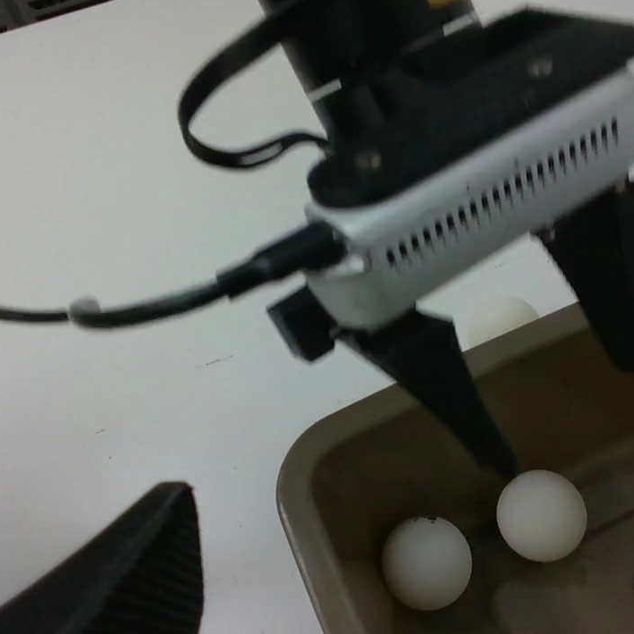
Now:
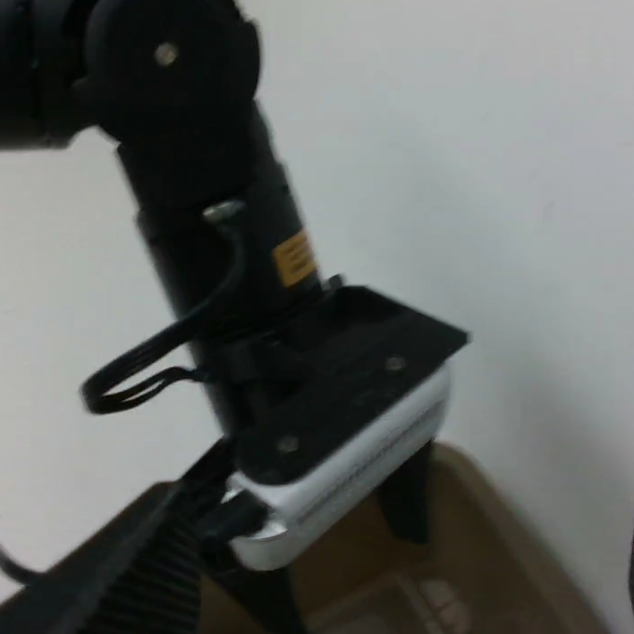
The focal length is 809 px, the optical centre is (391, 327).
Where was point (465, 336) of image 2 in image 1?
moved
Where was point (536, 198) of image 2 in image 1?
out of view
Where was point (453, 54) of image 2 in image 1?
out of view
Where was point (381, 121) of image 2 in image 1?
out of view
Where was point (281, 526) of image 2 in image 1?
moved
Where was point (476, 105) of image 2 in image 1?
out of view
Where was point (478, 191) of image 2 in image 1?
out of view
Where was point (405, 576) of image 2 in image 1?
out of view
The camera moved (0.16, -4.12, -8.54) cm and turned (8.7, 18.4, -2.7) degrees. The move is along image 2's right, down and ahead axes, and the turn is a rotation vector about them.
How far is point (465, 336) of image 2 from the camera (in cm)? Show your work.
Match in image 1: it moved, so can't triangulate
Depth by eye ≈ 26.6 cm
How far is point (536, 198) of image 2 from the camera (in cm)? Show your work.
Match in image 1: out of view, so can't triangulate
Depth by eye ≈ 39.4 cm
